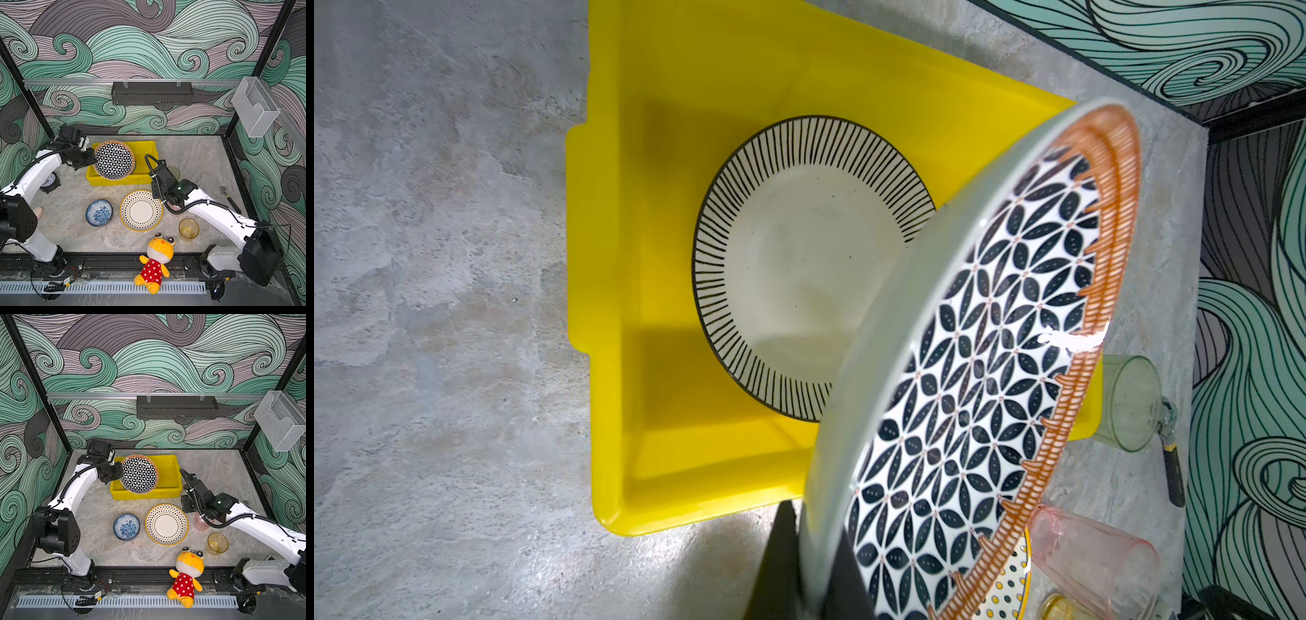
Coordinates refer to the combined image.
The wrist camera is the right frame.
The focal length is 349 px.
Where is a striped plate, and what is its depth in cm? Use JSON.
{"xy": [797, 269], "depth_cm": 26.9}
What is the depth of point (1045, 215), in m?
0.138
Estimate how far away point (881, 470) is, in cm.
13.3
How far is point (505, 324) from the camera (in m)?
0.214
